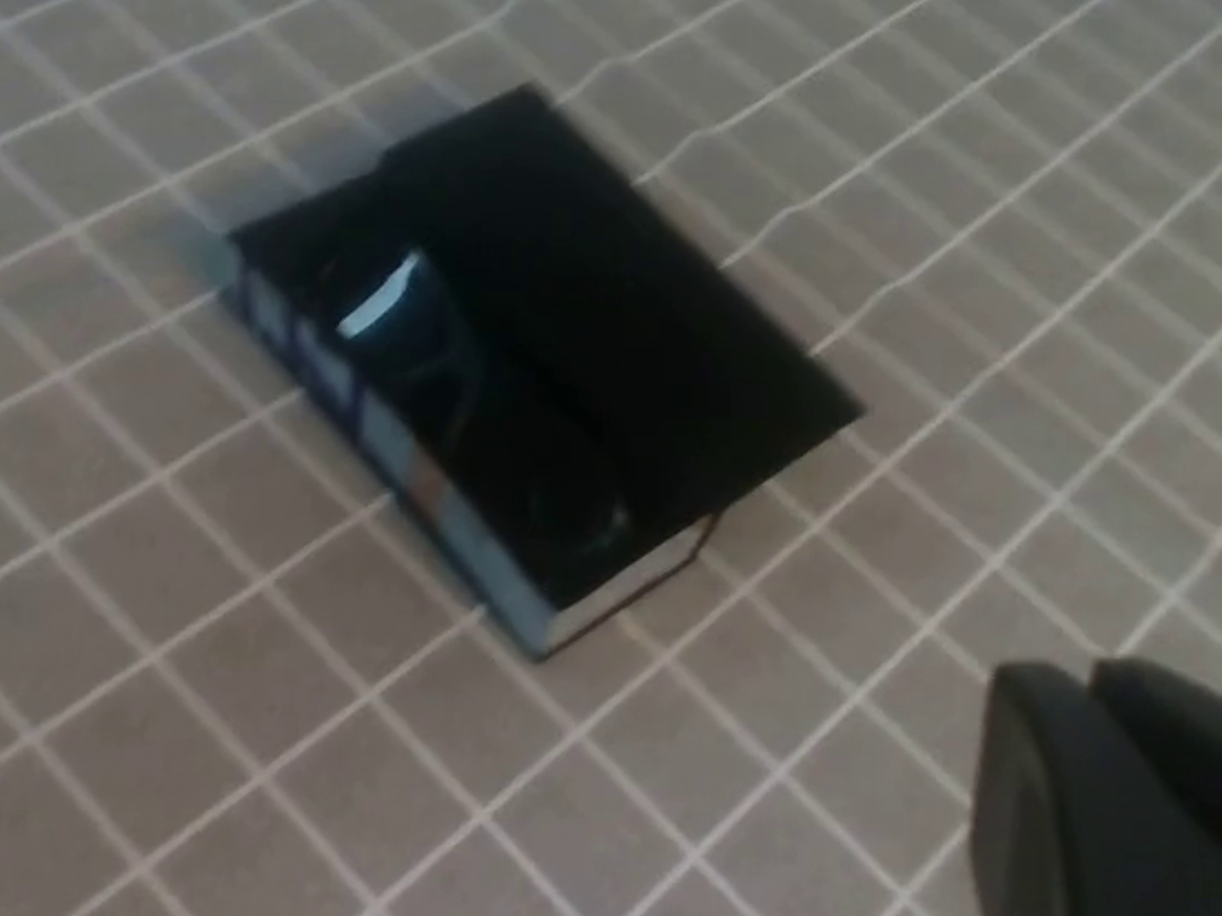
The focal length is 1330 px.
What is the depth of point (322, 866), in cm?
36.1
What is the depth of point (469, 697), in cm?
39.2
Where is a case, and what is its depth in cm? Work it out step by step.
Pixel: (635, 369)
Opposite edges: (376, 161), (705, 541)
Size in the image = √((705 - 376)² + (541 - 161)²) = 503 px
Real size ≈ 16.5 cm
Distance = focal length · real size / size in the image = 1330 · 16.5 / 503 = 43.6 cm
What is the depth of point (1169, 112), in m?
0.587
